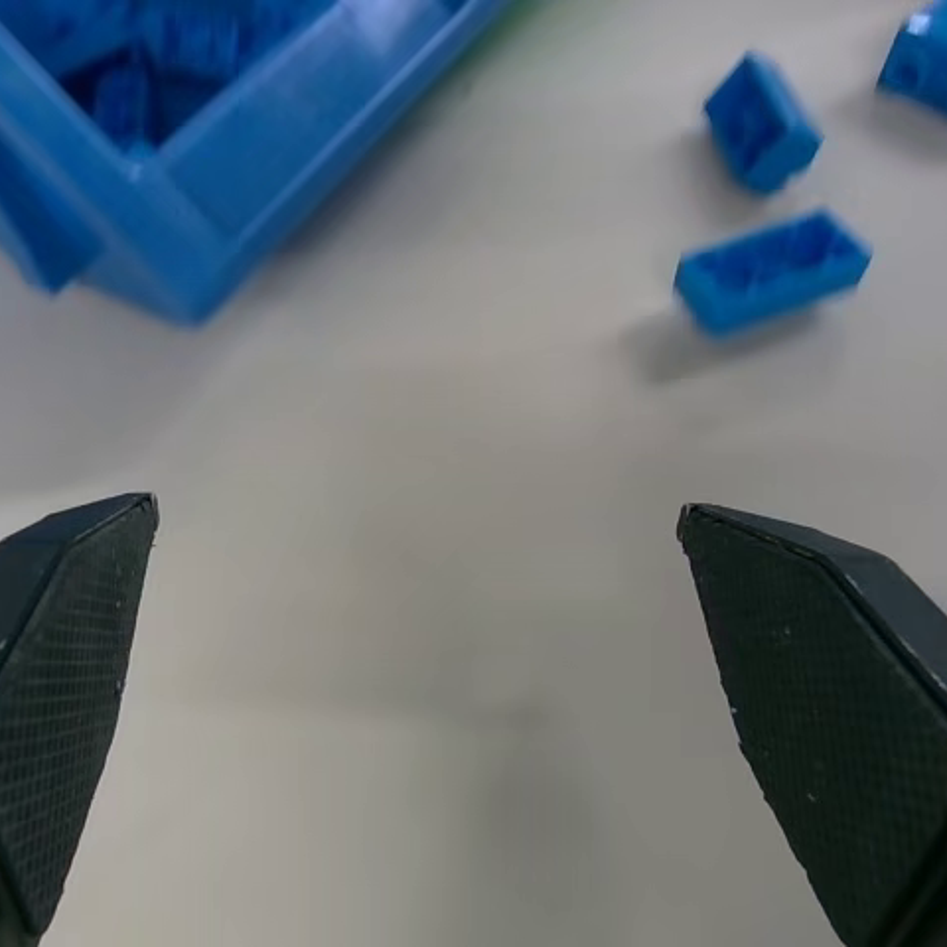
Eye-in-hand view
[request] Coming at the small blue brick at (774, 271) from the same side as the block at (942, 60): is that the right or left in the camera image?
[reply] Right.
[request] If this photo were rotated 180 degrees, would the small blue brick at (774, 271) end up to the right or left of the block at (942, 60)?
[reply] Right.
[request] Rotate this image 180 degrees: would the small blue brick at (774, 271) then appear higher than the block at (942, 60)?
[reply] Yes.
